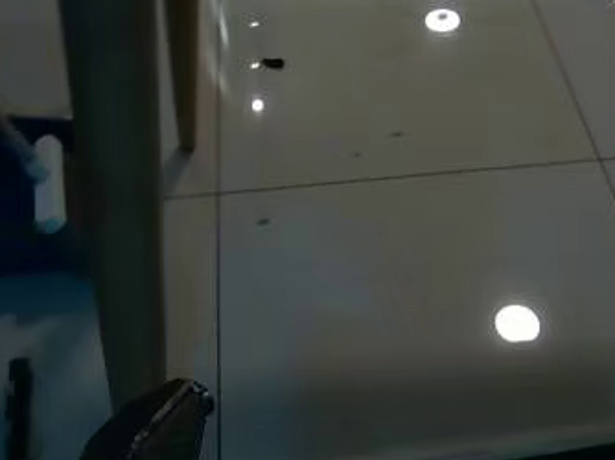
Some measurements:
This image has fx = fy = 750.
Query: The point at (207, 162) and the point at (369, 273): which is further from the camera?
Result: point at (207, 162)
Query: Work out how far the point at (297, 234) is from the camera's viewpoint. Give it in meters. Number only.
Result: 1.074
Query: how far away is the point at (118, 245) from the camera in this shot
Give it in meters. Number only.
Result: 0.491
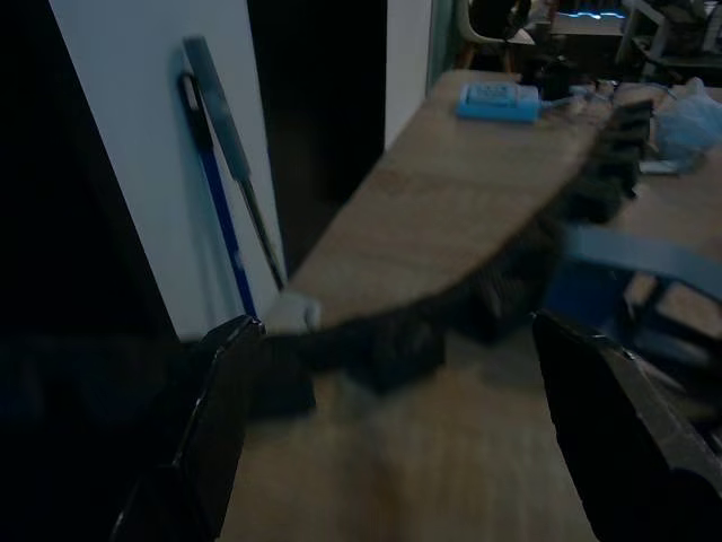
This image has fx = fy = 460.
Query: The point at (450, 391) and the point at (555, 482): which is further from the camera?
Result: point at (450, 391)
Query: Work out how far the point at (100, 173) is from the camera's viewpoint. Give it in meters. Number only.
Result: 0.500
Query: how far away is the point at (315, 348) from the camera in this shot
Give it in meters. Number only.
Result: 0.202
